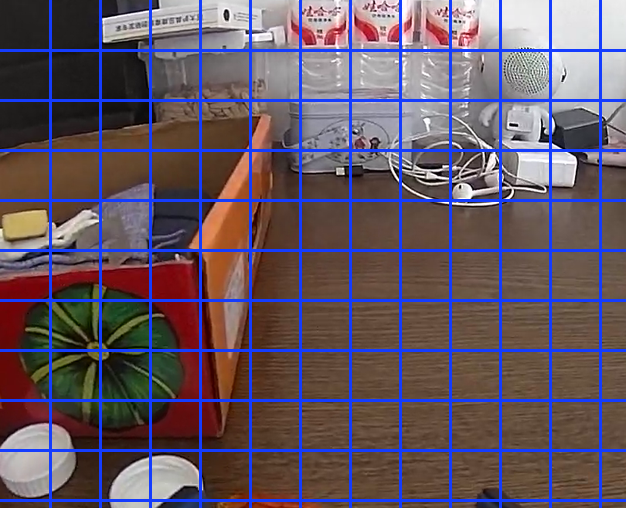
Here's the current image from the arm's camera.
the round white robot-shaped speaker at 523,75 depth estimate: 20.4 in
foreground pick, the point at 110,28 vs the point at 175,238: the point at 175,238
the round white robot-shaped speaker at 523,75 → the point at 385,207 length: 9.2 in
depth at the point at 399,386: 8.8 in
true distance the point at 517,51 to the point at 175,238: 15.7 in
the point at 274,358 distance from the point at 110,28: 12.5 in
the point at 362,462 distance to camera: 7.3 in
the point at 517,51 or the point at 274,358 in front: the point at 274,358
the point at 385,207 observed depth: 16.2 in
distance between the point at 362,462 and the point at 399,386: 1.8 in
